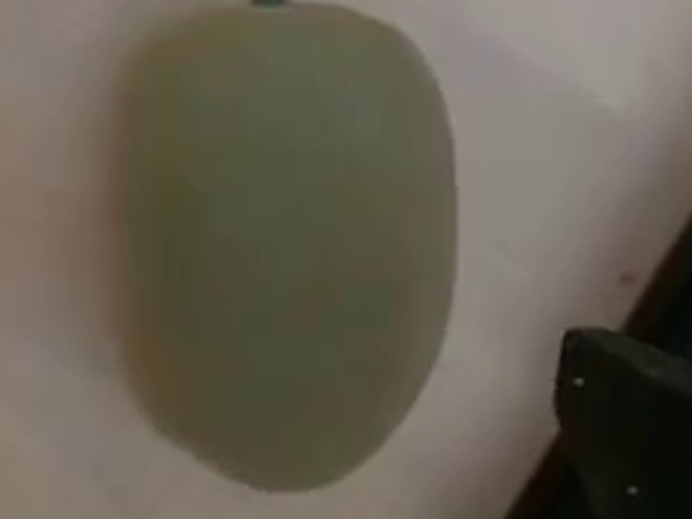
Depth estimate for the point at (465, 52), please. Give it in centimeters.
17.5 centimeters.
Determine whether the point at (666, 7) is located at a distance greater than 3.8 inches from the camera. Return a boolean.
True
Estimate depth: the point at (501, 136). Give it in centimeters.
18.3 centimeters.
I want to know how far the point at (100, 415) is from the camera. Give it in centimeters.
16.9 centimeters.
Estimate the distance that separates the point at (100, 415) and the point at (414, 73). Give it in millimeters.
79 millimeters.
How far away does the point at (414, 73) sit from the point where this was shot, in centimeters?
16.0 centimeters.
